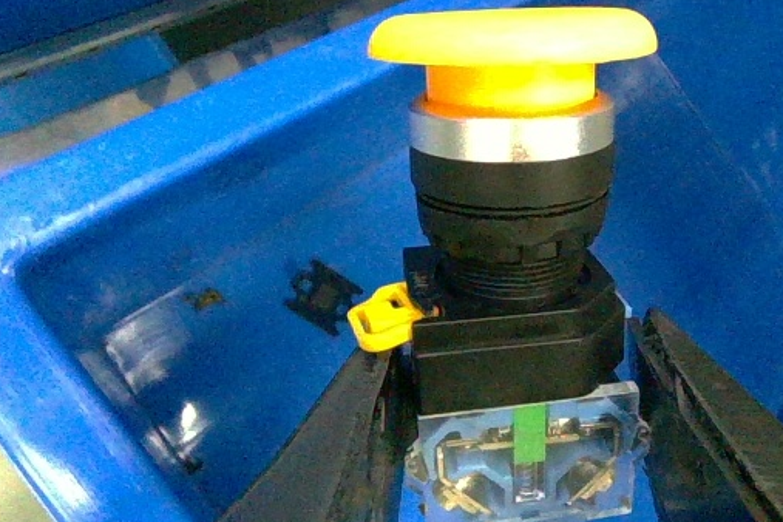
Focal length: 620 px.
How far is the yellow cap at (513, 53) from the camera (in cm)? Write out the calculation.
Actual size ≈ 1.3 cm
Endpoints: (513, 10), (513, 115)
Apparent size = 115 - 10 = 105 px
Depth = focal length · actual size / apparent size = 620 · 1.3 / 105 = 7.7 cm
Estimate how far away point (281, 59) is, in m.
0.16
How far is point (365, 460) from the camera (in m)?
0.07
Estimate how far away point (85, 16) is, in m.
0.30
